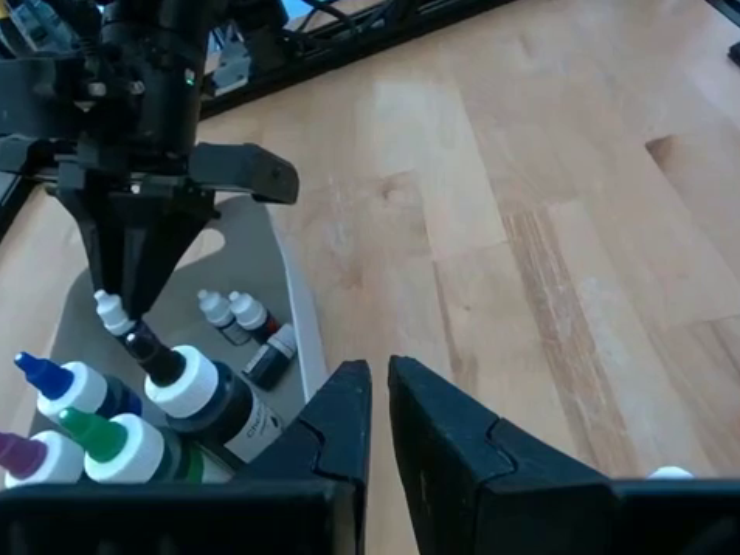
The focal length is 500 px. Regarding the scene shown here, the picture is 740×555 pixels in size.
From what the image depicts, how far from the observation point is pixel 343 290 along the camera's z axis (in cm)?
33.6

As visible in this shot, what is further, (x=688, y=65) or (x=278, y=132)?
(x=278, y=132)

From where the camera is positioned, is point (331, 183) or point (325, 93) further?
point (325, 93)

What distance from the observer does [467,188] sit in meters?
0.360

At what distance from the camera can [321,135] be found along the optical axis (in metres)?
0.467

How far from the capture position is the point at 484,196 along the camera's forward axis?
35.0 cm

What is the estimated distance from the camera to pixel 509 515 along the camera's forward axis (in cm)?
5.3

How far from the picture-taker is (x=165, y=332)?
13.55 inches

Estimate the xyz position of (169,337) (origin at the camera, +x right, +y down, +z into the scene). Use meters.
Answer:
(-0.142, 0.042, 0.346)

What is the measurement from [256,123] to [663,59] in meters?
0.361

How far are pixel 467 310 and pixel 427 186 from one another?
118 millimetres

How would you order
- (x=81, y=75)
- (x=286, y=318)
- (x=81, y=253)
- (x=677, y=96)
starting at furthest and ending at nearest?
(x=81, y=253)
(x=677, y=96)
(x=286, y=318)
(x=81, y=75)

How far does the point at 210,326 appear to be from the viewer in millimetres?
337

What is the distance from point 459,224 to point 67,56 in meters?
0.240

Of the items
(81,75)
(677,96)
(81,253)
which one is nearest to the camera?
(81,75)

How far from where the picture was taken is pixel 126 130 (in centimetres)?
23.2

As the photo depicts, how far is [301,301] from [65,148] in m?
0.153

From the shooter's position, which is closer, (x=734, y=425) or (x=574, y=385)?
(x=734, y=425)

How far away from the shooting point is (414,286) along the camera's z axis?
32.0cm

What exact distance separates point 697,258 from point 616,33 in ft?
0.781

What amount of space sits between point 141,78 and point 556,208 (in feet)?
0.813

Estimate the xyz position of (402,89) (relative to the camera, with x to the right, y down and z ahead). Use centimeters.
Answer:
(2.9, -17.5, 47.4)

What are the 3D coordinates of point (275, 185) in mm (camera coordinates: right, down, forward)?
(-46, -45, 241)
